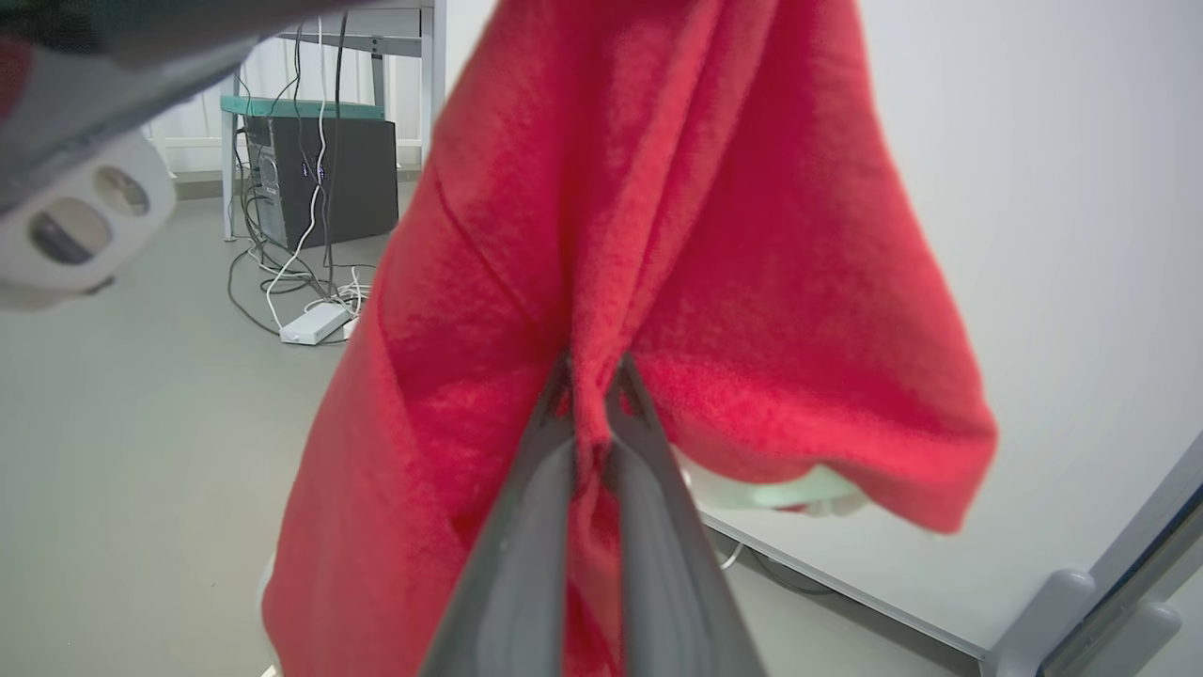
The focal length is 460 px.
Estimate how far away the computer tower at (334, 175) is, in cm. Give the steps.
True size ≈ 56.7 cm
Endpoints: (251, 179), (396, 173)
Apparent size = sqrt((396 - 251)^2 + (179 - 173)^2) = 145 px
Depth = focal length * true size / apparent size = 460 * 56.7 / 145 = 179.9 cm
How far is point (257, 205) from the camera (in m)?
1.649
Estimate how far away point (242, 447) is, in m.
0.806
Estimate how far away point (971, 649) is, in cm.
56.1
